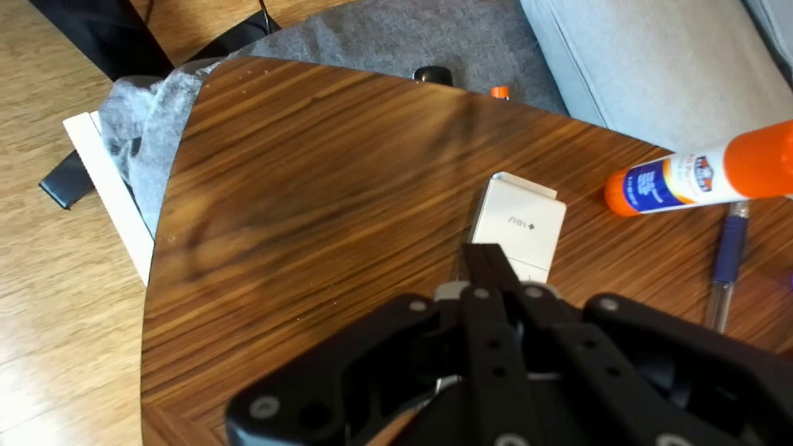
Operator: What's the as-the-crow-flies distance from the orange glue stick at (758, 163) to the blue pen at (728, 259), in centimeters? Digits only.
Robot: 12
